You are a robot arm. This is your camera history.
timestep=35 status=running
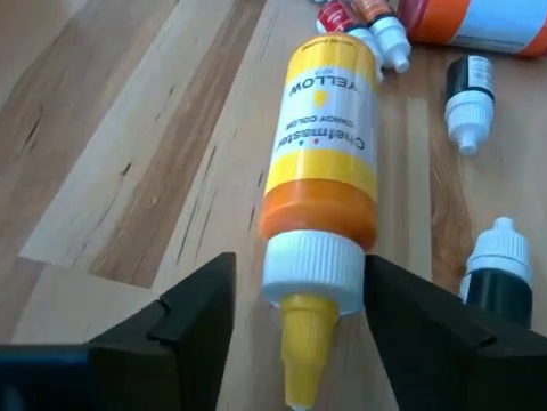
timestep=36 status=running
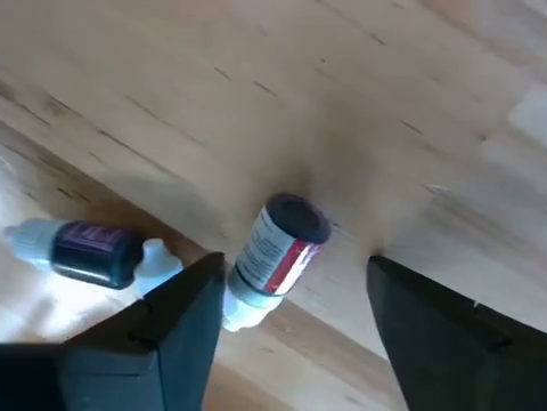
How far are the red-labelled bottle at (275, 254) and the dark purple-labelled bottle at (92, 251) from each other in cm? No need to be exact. Roughly 6cm.
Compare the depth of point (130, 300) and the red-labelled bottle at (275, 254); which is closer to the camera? The red-labelled bottle at (275, 254) is closer to the camera.
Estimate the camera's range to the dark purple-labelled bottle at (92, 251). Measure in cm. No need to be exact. I'd estimate 11cm.
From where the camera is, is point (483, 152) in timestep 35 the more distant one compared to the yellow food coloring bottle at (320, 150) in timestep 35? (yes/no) yes
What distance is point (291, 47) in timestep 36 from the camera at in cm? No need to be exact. About 8cm.
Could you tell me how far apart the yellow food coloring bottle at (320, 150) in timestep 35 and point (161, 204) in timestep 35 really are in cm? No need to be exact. That's roughly 6cm.
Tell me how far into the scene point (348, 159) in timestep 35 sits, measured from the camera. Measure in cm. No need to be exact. Looks like 10cm.
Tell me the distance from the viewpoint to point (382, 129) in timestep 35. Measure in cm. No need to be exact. Around 16cm.
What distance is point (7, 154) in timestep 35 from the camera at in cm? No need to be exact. About 14cm.
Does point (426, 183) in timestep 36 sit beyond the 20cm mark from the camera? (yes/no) no
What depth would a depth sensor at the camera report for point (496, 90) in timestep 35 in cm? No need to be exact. About 18cm.
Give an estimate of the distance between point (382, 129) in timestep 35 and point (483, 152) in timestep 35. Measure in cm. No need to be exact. It's about 5cm.
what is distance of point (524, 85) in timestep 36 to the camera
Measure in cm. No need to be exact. Roughly 8cm from the viewpoint.
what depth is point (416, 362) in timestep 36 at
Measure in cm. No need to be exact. The depth is 8cm.
